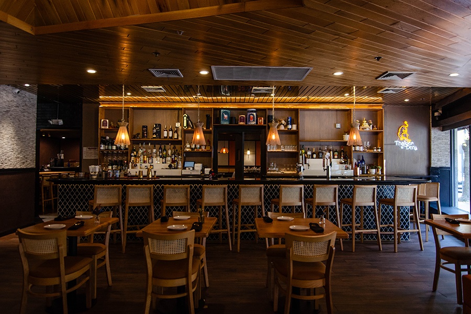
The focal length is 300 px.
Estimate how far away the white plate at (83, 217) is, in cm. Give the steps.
Endpoints: (74, 217), (92, 217)
Physical size ~ 22.6 cm
Apparent size = 92 - 74 = 18 px
Depth = focal length * physical size / apparent size = 300 * 22.6 / 18 = 376.7 cm
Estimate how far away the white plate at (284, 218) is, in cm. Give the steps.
Endpoints: (276, 218), (293, 218)
Physical size ~ 20.4 cm
Apparent size = 293 - 276 = 17 px
Depth = focal length * physical size / apparent size = 300 * 20.4 / 17 = 360.0 cm
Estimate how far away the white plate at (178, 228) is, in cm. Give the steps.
Endpoints: (166, 227), (187, 227)
Physical size ~ 21.1 cm
Apparent size = 187 - 166 = 21 px
Depth = focal length * physical size / apparent size = 300 * 21.1 / 21 = 301.4 cm
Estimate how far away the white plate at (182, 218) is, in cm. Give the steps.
Endpoints: (172, 217), (190, 217)
Physical size ~ 21.0 cm
Apparent size = 190 - 172 = 18 px
Depth = focal length * physical size / apparent size = 300 * 21.0 / 18 = 350.0 cm
